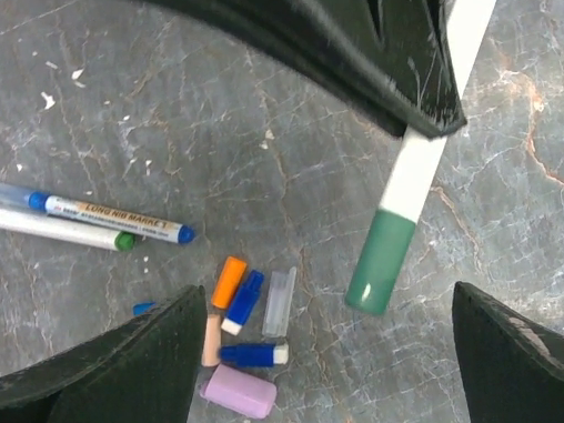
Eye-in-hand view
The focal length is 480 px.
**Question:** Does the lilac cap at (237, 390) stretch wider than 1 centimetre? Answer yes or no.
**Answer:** Yes

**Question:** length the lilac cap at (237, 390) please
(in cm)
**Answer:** 4.1 centimetres

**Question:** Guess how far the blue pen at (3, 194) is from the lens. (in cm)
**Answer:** 29.9 centimetres

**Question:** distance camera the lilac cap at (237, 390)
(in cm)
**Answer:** 28.5 centimetres

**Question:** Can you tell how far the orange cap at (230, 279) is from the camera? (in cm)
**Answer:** 29.3 centimetres

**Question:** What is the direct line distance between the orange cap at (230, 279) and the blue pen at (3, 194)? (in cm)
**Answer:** 15.4 centimetres

